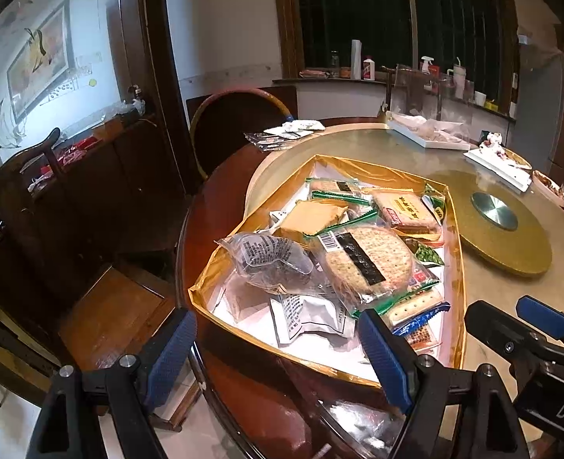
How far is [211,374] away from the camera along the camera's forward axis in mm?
200

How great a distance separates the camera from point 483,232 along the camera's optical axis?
29.9 centimetres

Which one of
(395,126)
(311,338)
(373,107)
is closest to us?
(311,338)

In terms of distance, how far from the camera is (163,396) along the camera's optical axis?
0.062 metres

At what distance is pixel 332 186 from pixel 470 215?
0.264 m

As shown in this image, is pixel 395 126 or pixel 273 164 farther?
pixel 395 126

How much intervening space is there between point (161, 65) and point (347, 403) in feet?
5.691

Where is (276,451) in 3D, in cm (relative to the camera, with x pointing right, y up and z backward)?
(-0.3, -18.4, -13.7)

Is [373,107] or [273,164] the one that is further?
[373,107]

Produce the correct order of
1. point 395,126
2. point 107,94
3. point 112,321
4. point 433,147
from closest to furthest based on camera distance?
1. point 112,321
2. point 433,147
3. point 395,126
4. point 107,94

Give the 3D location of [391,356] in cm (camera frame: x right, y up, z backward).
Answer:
(4.0, -4.5, -7.3)

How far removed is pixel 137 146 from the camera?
1022 millimetres

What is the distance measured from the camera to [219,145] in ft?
5.561

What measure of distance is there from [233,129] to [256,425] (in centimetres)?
173.7

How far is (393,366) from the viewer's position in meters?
0.068

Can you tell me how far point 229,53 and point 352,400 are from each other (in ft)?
5.945

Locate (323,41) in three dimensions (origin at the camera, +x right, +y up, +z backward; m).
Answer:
(0.285, 1.288, -1.265)

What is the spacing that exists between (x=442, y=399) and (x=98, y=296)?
0.840 meters

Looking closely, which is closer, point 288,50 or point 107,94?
point 107,94

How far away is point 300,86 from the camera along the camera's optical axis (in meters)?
1.419

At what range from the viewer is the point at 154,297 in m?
0.582

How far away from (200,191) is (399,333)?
453 millimetres

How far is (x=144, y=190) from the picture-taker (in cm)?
110.0
